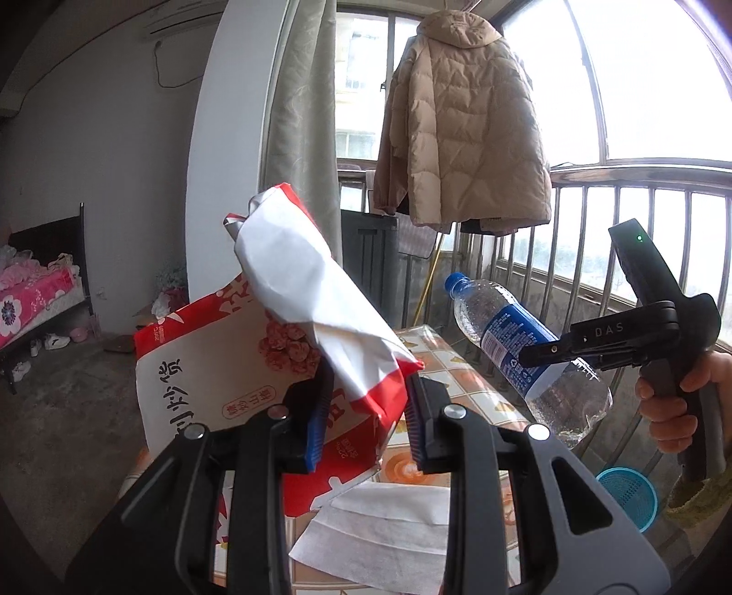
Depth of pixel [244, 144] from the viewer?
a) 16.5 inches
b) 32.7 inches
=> b
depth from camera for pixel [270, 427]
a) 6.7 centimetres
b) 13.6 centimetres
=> a
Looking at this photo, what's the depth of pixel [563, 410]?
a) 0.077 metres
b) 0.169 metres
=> b
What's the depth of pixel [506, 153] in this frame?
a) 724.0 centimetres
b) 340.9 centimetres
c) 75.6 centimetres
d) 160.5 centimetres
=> c
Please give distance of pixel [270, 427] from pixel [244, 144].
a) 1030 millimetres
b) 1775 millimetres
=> a
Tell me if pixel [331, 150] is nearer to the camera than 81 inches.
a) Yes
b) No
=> a
